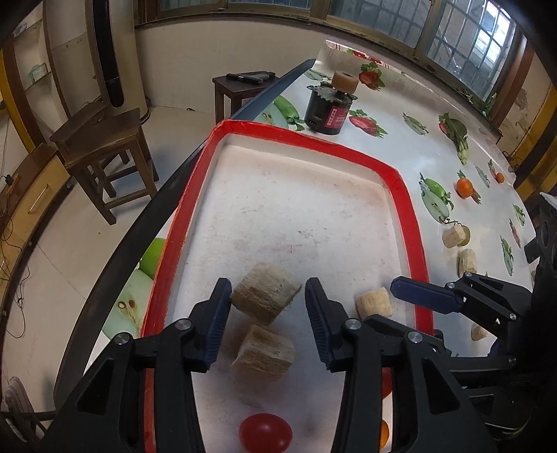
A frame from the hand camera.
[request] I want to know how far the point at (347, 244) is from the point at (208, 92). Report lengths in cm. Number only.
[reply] 170.2
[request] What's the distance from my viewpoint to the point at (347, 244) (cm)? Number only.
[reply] 17.9
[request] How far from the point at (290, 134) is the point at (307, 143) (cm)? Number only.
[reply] 2.1
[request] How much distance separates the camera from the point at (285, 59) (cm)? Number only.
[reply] 101.7
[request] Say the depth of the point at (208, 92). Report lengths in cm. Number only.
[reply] 138.7
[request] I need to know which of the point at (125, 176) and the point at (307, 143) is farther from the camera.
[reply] point at (125, 176)
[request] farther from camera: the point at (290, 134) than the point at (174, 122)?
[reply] No
